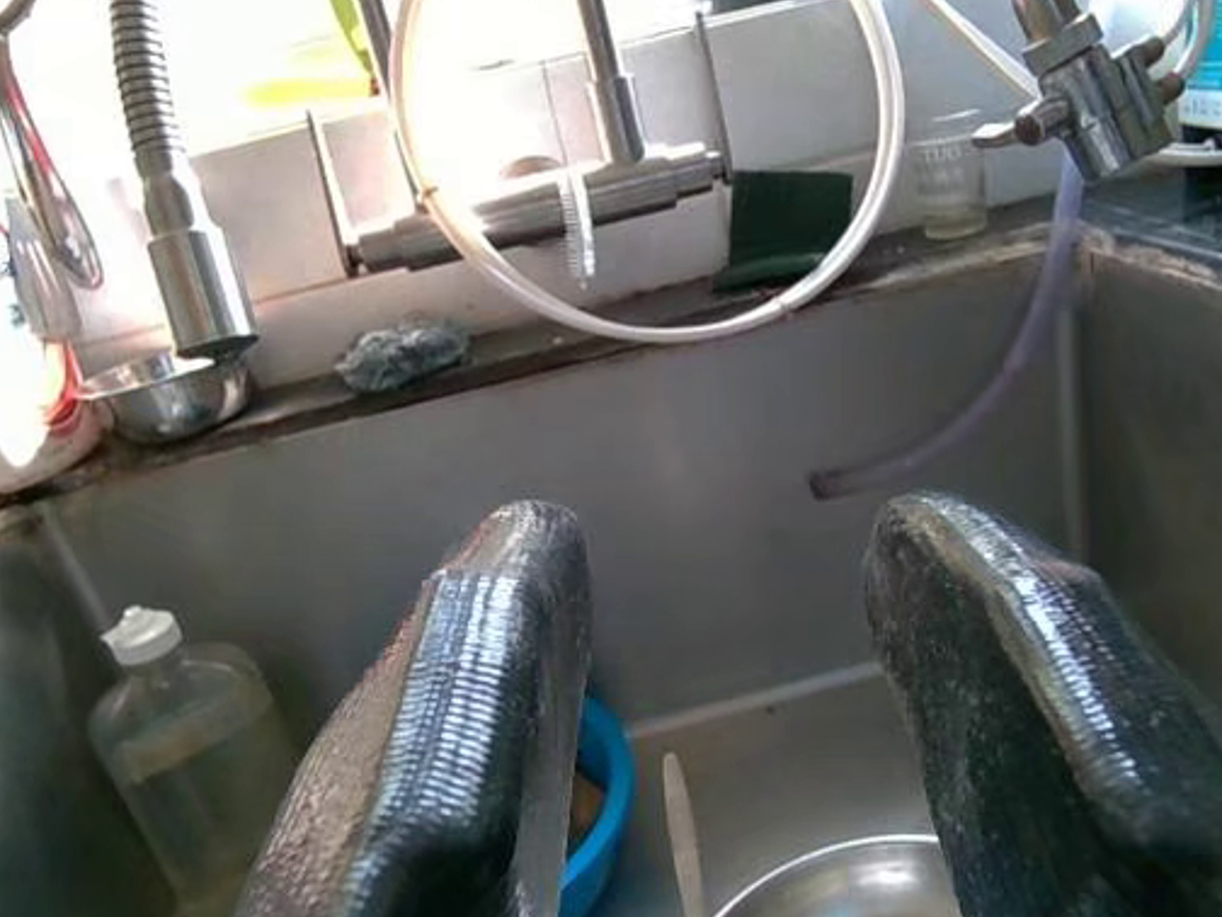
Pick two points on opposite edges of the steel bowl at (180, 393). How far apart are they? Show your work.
Real span ≈ 6.9 cm
Opposite edges: (105, 412), (249, 377)
Span in pixels = √((249 − 105)² + (412 − 377)²) = 148 px
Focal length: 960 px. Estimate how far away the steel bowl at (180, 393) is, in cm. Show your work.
Depth = focal length × real span ÷ span in pixels = 960 × 6.9 ÷ 148 = 44.8 cm
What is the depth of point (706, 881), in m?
0.432
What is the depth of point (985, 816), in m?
0.073
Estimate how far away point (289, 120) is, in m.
0.493
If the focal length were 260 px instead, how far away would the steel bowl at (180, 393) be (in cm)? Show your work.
Depth = focal length × real span ÷ span in pixels = 260 × 6.9 ÷ 148 = 12.1 cm
